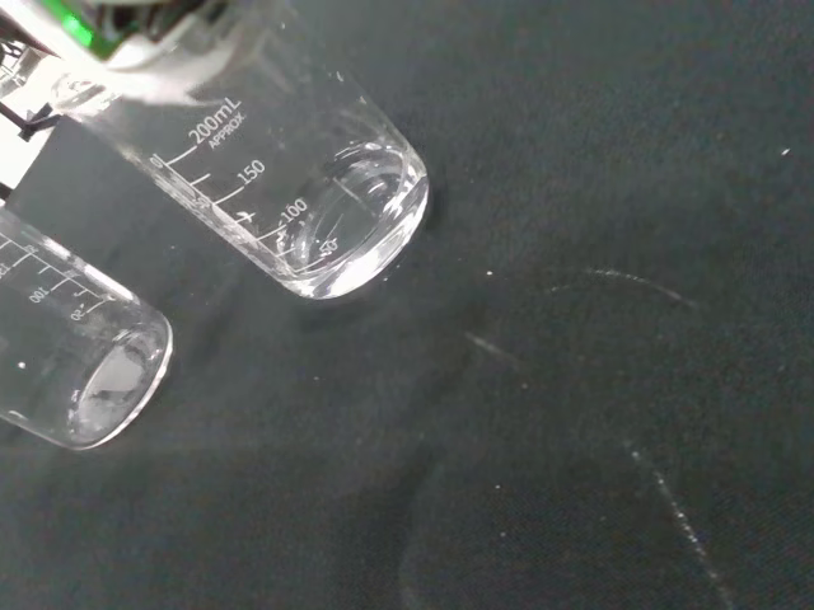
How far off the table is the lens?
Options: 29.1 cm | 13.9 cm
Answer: 13.9 cm
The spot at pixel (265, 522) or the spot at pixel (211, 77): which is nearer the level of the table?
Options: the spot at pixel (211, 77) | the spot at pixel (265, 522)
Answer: the spot at pixel (265, 522)
